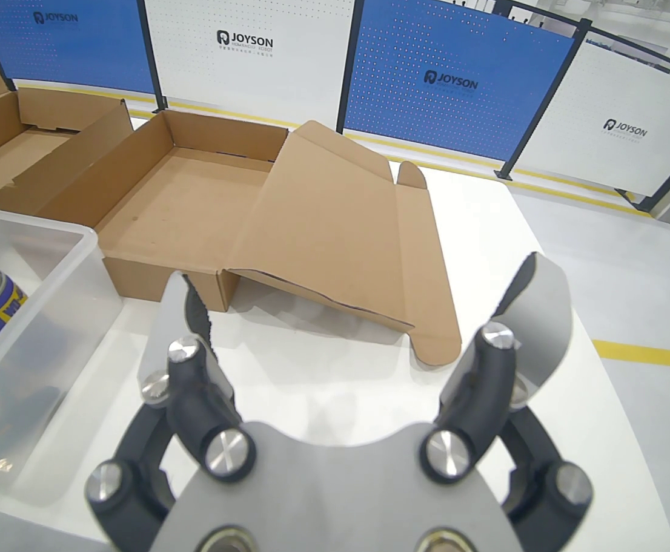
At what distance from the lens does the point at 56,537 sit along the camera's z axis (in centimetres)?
18.6

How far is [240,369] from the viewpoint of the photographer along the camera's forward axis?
28.0cm

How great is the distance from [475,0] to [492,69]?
435mm

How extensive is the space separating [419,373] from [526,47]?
2.412 m

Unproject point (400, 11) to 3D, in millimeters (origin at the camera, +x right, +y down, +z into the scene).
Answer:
(409, -1666, 1655)

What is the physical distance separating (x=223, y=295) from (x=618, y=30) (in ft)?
11.398

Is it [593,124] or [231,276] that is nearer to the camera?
[231,276]

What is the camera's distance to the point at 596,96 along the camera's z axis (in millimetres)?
1802

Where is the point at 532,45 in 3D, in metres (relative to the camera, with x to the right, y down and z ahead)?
(1.285, -1.496, 1.675)

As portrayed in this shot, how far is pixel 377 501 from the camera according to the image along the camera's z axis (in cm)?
5.4

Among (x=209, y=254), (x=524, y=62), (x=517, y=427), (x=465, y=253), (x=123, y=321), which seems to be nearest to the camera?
(x=517, y=427)

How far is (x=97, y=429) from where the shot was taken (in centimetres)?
23.3

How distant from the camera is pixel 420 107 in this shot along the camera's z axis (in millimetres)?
2073

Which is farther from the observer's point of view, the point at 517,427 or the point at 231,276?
the point at 231,276

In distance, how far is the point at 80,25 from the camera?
1858 millimetres

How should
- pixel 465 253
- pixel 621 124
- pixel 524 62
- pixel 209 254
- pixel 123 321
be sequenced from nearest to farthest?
pixel 123 321 → pixel 209 254 → pixel 465 253 → pixel 524 62 → pixel 621 124

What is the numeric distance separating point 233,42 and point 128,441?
2.555 meters

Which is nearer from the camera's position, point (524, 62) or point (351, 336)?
point (351, 336)

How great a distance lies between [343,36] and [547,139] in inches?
67.50

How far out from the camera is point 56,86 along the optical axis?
222.1 centimetres

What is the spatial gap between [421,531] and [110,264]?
0.328 m

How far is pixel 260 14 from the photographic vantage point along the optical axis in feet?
5.735

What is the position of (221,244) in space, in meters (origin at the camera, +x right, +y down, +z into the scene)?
(-0.145, -0.040, 0.373)
